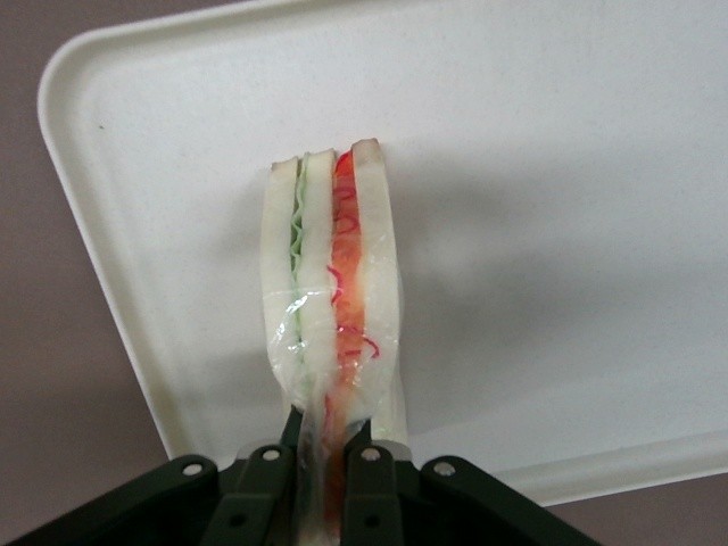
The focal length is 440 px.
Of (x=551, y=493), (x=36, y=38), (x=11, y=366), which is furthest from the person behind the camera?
(x=551, y=493)

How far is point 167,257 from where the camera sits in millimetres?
200

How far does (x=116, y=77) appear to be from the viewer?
0.578 ft

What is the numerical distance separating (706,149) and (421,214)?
5.10 inches

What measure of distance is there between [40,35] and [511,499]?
0.23 meters

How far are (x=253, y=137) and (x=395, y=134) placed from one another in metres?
0.06

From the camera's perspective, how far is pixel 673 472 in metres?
0.25

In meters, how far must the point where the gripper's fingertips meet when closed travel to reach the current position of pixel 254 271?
0.08

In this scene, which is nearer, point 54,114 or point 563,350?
point 54,114

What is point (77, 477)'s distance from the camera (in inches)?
9.37

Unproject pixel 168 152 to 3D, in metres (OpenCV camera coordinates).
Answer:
(-0.084, -0.053, 0.186)

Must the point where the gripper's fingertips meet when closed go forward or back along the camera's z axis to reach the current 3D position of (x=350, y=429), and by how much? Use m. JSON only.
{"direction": "back", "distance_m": 0.038}

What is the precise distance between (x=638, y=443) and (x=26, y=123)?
337 millimetres

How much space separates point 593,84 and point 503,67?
39mm

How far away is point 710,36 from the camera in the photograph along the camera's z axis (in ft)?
0.59

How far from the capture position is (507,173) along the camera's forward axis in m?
0.19

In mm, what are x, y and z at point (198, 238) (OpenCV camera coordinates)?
(-76, -18, 198)

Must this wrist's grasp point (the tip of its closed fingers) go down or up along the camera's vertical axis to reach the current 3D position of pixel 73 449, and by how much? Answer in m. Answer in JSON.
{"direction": "down", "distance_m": 0.038}

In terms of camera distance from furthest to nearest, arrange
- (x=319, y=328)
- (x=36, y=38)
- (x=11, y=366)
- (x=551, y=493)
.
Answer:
(x=551, y=493) → (x=11, y=366) → (x=36, y=38) → (x=319, y=328)

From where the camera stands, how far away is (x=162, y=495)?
0.10 meters

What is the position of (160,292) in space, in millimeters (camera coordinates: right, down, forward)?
(-96, 6, 205)

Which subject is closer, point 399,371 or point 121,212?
point 121,212

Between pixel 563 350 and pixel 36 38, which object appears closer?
pixel 36 38

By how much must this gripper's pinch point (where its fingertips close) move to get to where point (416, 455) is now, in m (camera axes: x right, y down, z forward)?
(0.039, 0.044, 0.076)

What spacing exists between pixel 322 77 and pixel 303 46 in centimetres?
1.4

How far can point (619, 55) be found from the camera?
0.594 feet

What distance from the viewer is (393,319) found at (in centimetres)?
13.4
